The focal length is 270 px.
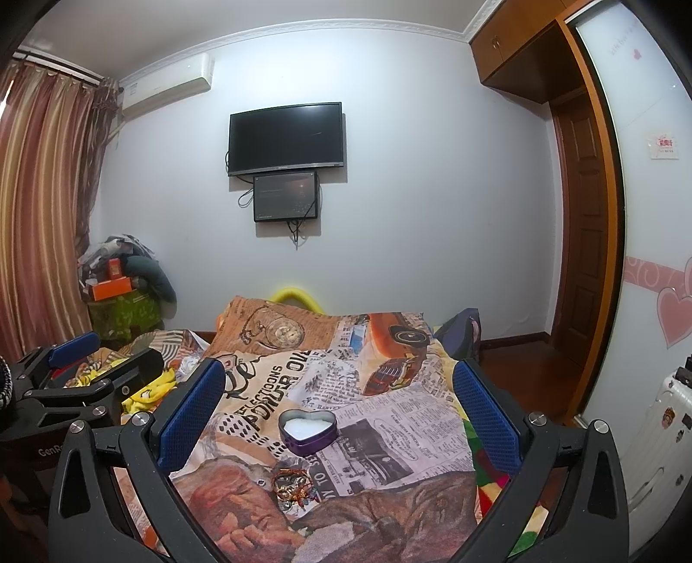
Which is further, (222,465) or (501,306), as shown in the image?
(501,306)

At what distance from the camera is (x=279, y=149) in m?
1.429

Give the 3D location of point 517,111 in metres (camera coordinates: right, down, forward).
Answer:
(1.387, -1.342, 1.365)

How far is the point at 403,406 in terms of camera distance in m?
0.471

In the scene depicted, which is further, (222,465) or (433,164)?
(433,164)

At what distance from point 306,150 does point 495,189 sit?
1.283m

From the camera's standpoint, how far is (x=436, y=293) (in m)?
1.688

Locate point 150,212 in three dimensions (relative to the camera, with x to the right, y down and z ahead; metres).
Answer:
(-1.374, -0.542, 1.558)

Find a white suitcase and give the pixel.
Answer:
[657, 433]

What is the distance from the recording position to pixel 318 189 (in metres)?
1.519

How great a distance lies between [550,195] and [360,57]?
174.7cm

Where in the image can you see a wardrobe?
(649, 259)

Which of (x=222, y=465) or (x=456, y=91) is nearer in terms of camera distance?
(x=222, y=465)

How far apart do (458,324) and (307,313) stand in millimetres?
970

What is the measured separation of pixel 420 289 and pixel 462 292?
317 millimetres

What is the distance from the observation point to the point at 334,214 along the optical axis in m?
1.584

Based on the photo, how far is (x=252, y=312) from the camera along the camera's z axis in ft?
2.940

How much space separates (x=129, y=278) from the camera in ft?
4.275

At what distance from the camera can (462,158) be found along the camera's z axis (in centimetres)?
148.3
